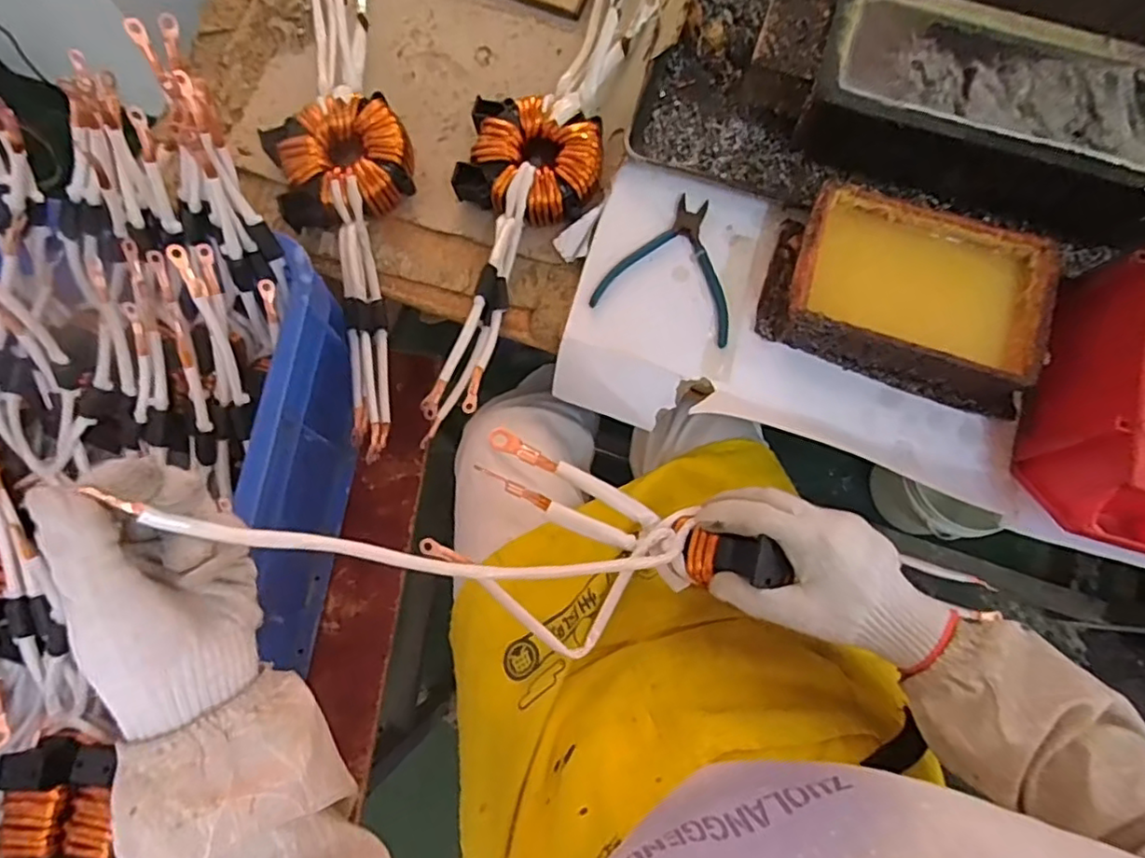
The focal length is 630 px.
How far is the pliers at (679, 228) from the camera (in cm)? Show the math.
Opposite edges: (682, 194), (723, 348)
True size parallel to the image plane ≈ 14.8 cm
Size in pixels = √((723 - 682)² + (348 - 194)²) = 159 px
Distance from the camera = focal length · true size / size in pixels = 630 · 14.8 / 159 = 58.6 cm
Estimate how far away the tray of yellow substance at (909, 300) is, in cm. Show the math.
Opposite edges: (771, 258), (1048, 339)
True size parallel to the image plane ≈ 24.9 cm
Size in pixels = √((1048 - 771)² + (339 - 258)²) = 289 px
Distance from the camera = focal length · true size / size in pixels = 630 · 24.9 / 289 = 54.3 cm
